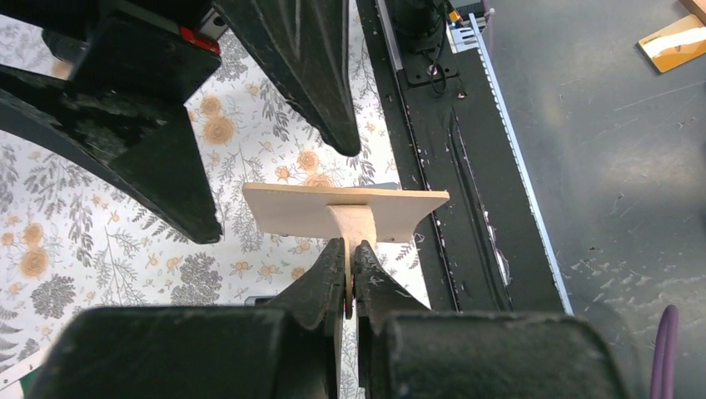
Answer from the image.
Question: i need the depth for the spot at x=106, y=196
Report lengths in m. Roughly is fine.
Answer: 0.51 m.

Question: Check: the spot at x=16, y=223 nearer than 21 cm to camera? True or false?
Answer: False.

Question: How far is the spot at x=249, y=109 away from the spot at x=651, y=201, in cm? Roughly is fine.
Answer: 54 cm.

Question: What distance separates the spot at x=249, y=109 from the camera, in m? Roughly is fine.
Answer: 0.52 m.

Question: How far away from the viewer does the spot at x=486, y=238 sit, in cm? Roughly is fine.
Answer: 45 cm.

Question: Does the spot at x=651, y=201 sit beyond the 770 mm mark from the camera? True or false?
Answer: False.

